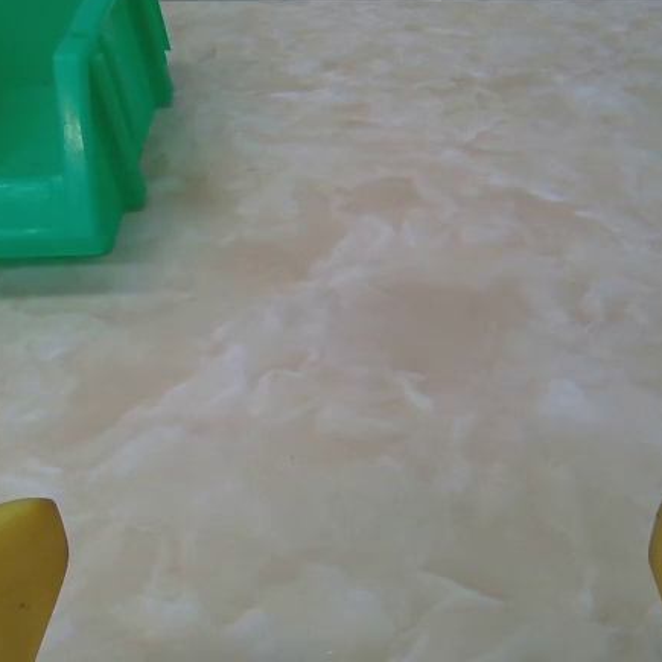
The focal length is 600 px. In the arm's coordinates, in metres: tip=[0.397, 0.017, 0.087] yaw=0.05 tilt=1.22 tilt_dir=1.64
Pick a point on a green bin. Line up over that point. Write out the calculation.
Green bin: at (19, 76)
Where the gripper would land: (374, 658)
Gap right in the picture ≈ -0.192 m
Gap up in the picture ≈ 0.283 m
Picture right, in the arm's axes = (cos(yaw), sin(yaw)) = (cos(0.05), sin(0.05)) = (0.999, 0.050)
Picture up, in the arm's axes = (-sin(yaw), cos(yaw)) = (-0.050, 0.999)
Move = gap right · picture right + gap up · picture up = -0.192 · (0.999, 0.050) + 0.283 · (-0.050, 0.999) = (-0.206, 0.273) m
Target = tip + move = (0.397, 0.017) + (-0.206, 0.273) = (0.191, 0.290) m
Length of the move = √((-0.206)² + 0.273²) = 0.342 m
Already lined up (within 0.02 m)? 0.342 ≥ 0.02, so no
